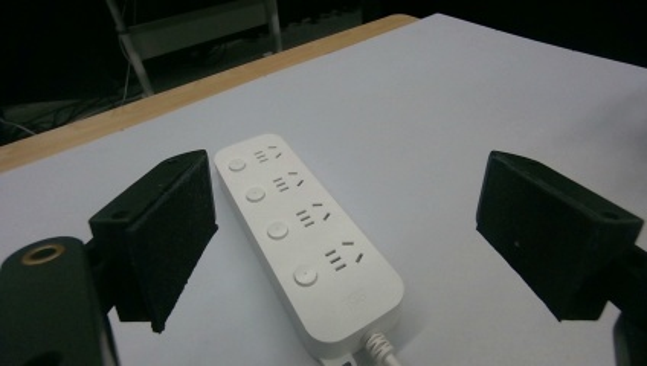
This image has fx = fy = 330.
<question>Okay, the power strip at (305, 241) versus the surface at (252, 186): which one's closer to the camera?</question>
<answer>The power strip at (305, 241).</answer>
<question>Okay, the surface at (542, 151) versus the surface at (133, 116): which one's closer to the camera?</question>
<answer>The surface at (542, 151).</answer>
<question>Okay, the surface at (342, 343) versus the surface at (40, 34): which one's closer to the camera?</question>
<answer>The surface at (342, 343).</answer>
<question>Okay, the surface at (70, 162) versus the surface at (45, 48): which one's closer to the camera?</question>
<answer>The surface at (70, 162).</answer>
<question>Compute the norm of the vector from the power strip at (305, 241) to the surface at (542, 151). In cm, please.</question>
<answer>27.4 centimetres.</answer>
